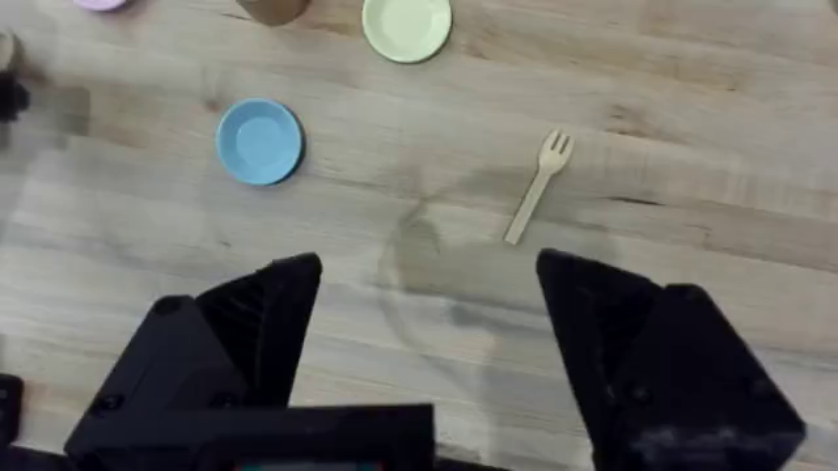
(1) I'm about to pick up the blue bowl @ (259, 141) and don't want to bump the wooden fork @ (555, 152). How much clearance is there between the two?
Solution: 200 mm.
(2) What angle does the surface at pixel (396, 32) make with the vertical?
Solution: 88°.
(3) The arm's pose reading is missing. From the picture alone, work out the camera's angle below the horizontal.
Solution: 85°.
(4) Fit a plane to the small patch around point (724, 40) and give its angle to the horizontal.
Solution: 0°.
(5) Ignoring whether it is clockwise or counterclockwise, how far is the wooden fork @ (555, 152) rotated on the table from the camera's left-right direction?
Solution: 63°.
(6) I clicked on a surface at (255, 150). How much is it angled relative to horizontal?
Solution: 1°.
